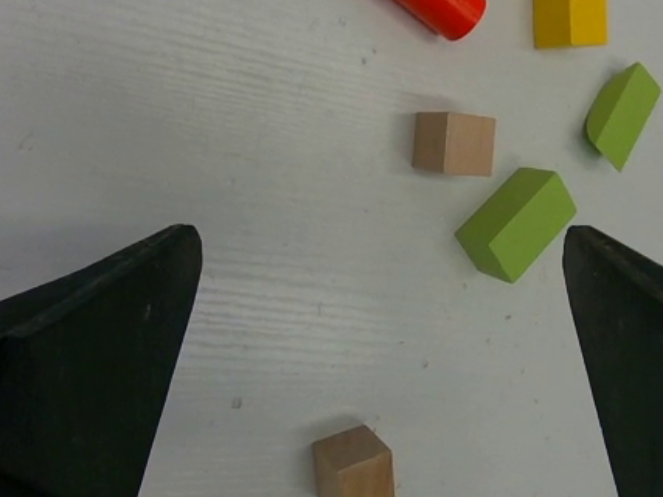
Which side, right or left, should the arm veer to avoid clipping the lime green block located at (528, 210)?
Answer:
left
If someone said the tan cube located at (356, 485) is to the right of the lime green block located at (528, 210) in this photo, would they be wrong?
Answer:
yes
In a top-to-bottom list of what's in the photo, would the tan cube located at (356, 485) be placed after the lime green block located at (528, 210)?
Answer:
yes
